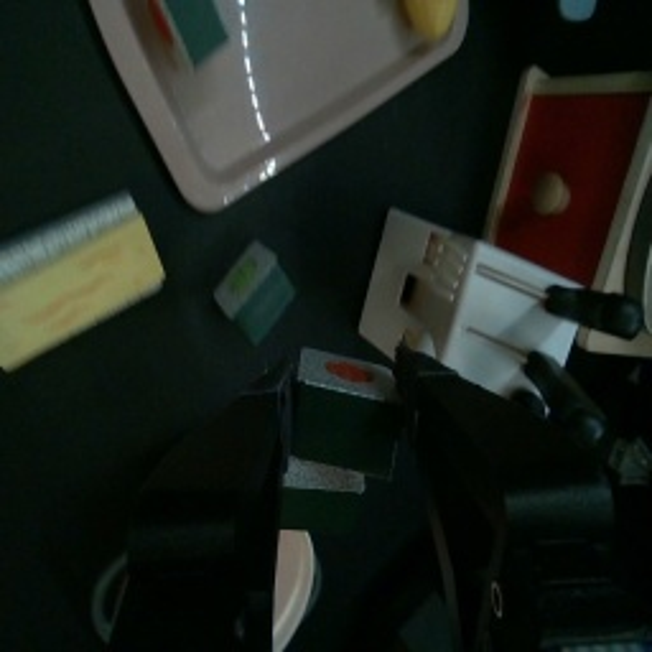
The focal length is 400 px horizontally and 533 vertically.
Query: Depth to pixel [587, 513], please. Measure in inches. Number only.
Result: 2.8
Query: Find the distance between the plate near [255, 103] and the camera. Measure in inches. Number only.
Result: 9.0
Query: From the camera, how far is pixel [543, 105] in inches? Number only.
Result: 12.6
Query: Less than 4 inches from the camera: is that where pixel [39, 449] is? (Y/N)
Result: N
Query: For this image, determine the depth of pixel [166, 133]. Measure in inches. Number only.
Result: 7.9
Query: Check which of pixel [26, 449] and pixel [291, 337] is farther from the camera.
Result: pixel [291, 337]
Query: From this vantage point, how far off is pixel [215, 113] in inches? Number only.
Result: 8.6
